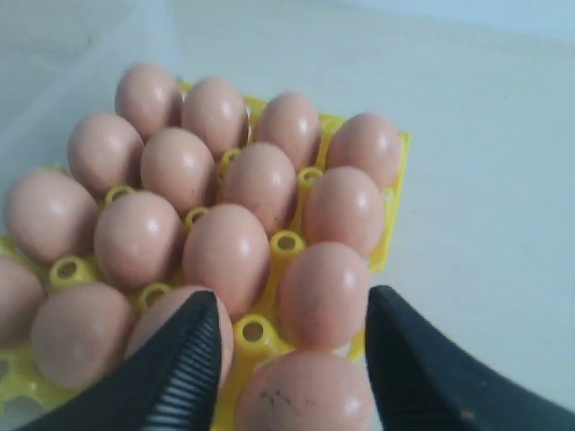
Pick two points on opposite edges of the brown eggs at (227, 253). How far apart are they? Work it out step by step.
Real size ~ 4.2 cm
Opposite edges: (193, 227), (264, 283)
Size in pixels = sqrt((264 - 193)**2 + (283 - 227)**2) = 90 px
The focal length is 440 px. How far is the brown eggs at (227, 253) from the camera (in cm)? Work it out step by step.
Distance from the camera = focal length * real size / size in pixels = 440 * 4.2 / 90 = 20.5 cm
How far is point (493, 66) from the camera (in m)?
0.413
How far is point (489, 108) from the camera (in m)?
0.374
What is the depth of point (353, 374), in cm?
16.7
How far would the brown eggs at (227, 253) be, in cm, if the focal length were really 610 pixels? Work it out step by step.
Distance from the camera = focal length * real size / size in pixels = 610 * 4.2 / 90 = 28.5 cm
